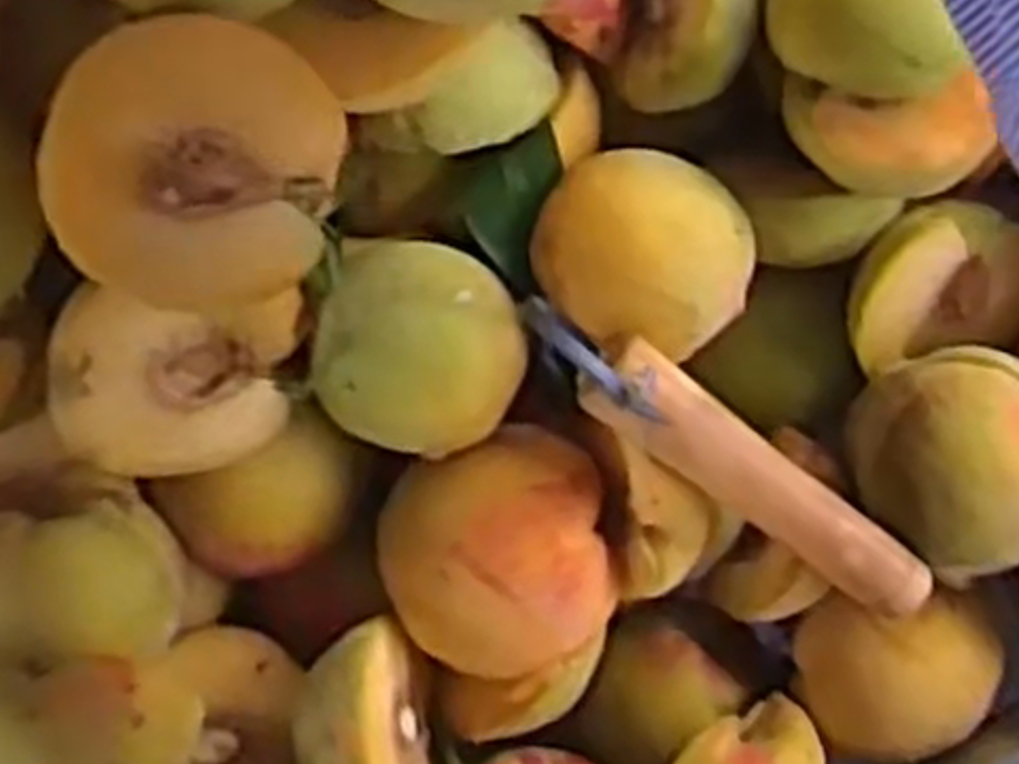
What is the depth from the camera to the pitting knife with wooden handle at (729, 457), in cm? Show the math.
Opposite edges: (526, 307), (917, 608)
Real span across the line of sight: about 13.2 cm
Apparent span = sqrt((917 - 526)^2 + (608 - 307)^2) = 493 px
Focal length: about 1560 px
Distance from the camera = focal length * real span / apparent span = 1560 * 13.2 / 493 = 41.8 cm
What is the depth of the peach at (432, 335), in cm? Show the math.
Opposite edges: (309, 348), (529, 349)
Real span across the line of sight: about 5.8 cm
Apparent span = sqrt((529 - 309)^2 + (349 - 348)^2) = 220 px
Distance from the camera = focal length * real span / apparent span = 1560 * 5.8 / 220 = 41.1 cm
